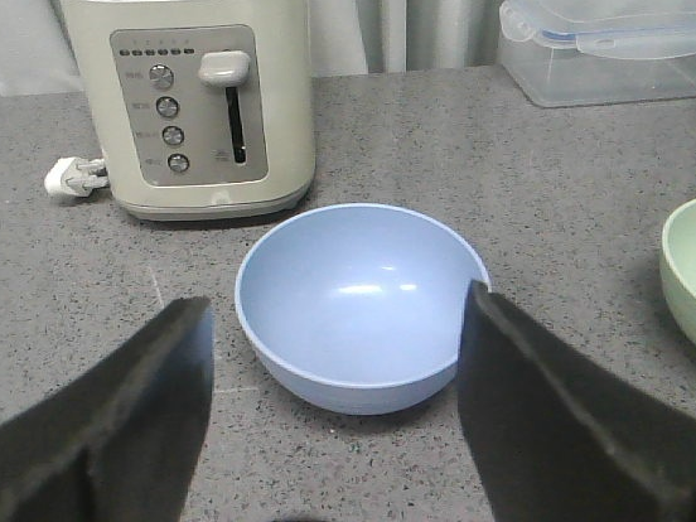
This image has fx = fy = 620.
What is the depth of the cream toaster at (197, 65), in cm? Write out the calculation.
True size ≈ 13.9 cm
Edge pixels: (81, 71), (308, 60)
Size in the image = √((308 - 81)² + (71 - 60)²) = 227 px
Distance = focal length × true size / size in the image = 620 × 13.9 / 227 = 38.0 cm
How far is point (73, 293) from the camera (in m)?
0.402
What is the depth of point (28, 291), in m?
0.404
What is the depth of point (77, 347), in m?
0.364
